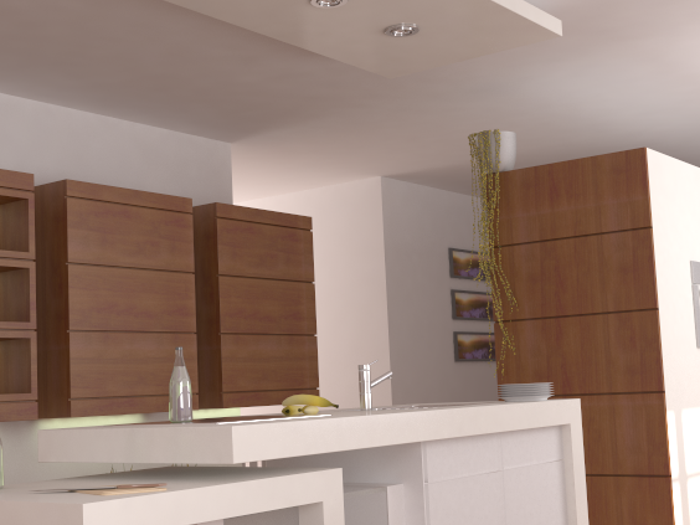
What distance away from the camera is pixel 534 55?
554cm

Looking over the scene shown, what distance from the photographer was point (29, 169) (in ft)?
19.1

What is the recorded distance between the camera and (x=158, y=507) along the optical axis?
2726mm

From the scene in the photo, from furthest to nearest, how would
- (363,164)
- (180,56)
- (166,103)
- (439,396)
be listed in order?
(439,396), (363,164), (166,103), (180,56)

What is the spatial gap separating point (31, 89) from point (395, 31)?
2.14 meters

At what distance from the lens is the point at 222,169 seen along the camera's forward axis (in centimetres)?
705

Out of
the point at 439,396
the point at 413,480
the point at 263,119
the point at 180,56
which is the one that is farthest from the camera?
the point at 439,396

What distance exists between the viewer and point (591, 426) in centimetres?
553

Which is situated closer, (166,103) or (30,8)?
(30,8)

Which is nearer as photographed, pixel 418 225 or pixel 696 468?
pixel 696 468

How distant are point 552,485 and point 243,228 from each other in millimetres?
2825

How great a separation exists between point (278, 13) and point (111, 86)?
168 centimetres

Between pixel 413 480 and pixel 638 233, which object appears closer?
pixel 413 480

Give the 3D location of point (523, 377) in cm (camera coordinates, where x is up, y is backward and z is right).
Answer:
(-60, -577, 90)

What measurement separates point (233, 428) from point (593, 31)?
3.11 metres

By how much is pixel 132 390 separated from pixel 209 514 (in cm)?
299

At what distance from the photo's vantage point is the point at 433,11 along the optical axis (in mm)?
4399

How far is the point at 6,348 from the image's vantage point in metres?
5.37

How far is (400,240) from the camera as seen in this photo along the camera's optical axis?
863 cm

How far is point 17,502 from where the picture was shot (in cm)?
268

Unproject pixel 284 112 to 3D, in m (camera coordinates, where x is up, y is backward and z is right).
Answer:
(0.87, -6.41, -0.38)

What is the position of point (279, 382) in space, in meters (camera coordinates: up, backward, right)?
(-0.74, -6.72, -0.43)

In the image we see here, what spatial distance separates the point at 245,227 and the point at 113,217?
1.04 metres
